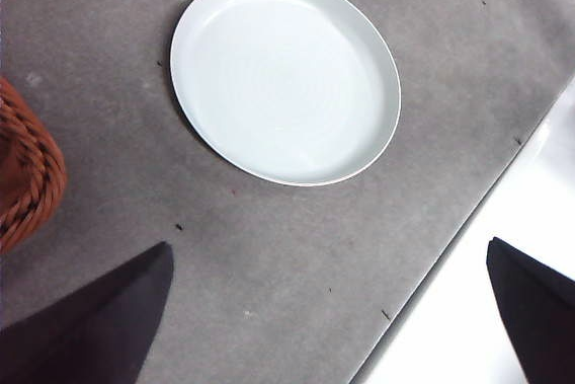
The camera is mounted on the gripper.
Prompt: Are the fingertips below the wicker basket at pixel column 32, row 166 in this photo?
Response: Yes.

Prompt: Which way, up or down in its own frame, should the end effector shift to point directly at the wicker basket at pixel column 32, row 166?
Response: It's down in the gripper's frame.

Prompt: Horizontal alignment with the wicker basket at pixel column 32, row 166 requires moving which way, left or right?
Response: The answer is left.

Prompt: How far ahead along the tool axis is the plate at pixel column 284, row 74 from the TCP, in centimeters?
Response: The plate at pixel column 284, row 74: 26.4 cm.

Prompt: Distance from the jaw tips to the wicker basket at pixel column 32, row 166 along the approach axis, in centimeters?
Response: About 10.6 cm.

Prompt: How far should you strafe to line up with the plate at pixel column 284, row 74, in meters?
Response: Should be 0.039 m left.

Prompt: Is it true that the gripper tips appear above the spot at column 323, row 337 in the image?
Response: Yes.

